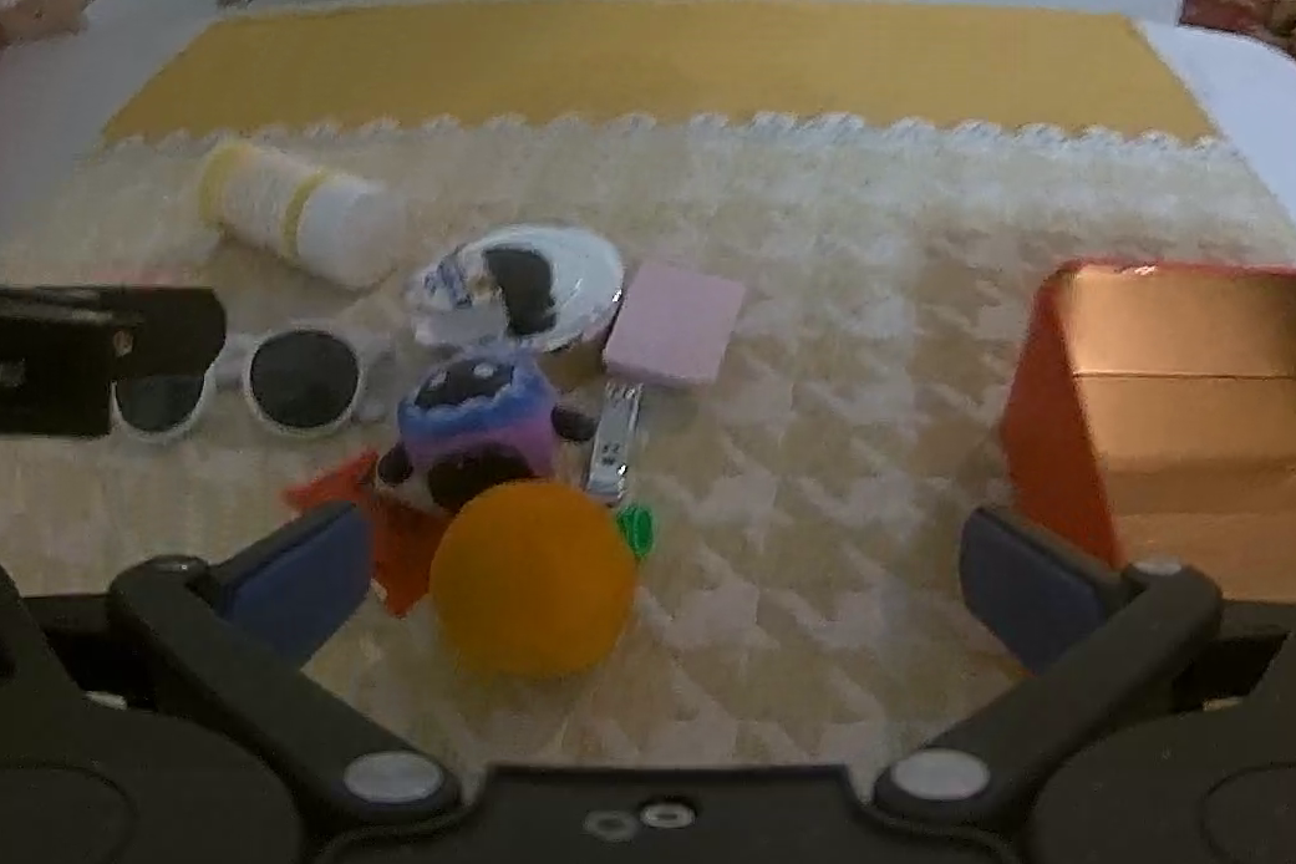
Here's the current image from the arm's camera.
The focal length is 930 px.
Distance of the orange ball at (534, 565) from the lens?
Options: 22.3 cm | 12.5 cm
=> 22.3 cm
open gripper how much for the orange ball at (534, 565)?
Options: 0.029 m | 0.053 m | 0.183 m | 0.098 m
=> 0.053 m
